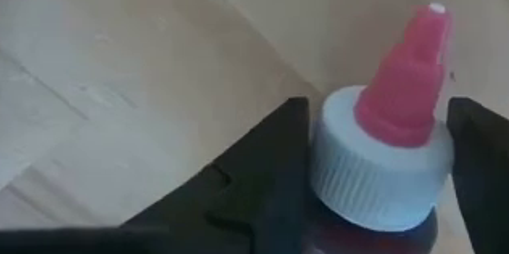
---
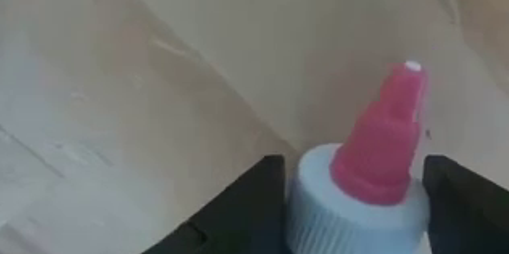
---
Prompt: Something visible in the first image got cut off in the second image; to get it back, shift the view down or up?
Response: Down.

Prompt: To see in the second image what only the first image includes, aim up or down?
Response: Down.

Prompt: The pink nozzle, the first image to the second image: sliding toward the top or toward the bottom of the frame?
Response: Toward the bottom.

